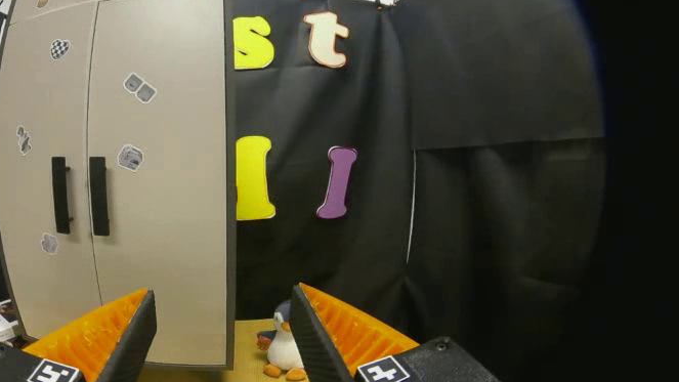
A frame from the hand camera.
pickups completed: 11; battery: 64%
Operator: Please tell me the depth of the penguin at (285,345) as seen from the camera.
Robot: 66.5 cm
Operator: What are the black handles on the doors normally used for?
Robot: They are used for pulling the doors open and shut.
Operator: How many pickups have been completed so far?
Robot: 11 pickups
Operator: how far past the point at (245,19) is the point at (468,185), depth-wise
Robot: 16.7 cm
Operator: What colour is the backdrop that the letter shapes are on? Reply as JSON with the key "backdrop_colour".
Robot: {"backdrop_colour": "black"}
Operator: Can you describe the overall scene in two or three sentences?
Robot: A gripper with two orange, ribbed fingers reaches in from the bottom of the view, with a toy penguin partly hidden between them. Behind it is a dark backdrop decorated with colourful letter shapes. A pale two-door cupboard with black handles and a few stickers stands on the left.
